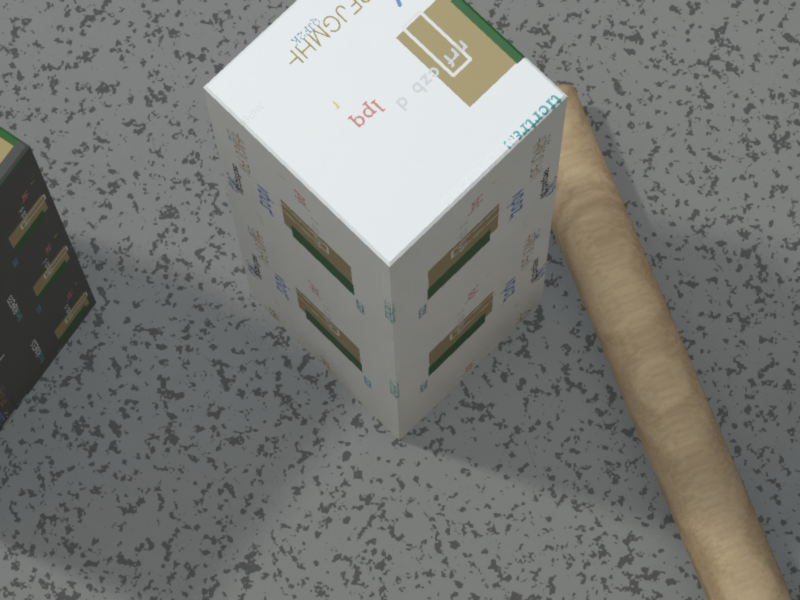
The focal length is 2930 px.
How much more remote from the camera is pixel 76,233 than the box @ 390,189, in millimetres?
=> The depth gap between the box @ 390,189 and the farther pixel 76,233 is 211 mm.
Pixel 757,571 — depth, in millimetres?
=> The camera depth at pixel 757,571 is 911 mm.
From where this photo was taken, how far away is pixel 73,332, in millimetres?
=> Pixel 73,332 lies at roughly 958 mm from the camera.
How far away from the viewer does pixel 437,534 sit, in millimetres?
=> Looking through the camera, pixel 437,534 is about 940 mm away.
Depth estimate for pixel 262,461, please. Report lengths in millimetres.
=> Relative to the camera, pixel 262,461 sits at a depth of 947 mm.
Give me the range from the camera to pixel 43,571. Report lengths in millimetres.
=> The estimated depth of pixel 43,571 from the camera is 939 mm.
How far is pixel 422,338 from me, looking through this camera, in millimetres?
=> The depth of pixel 422,338 is 854 mm.
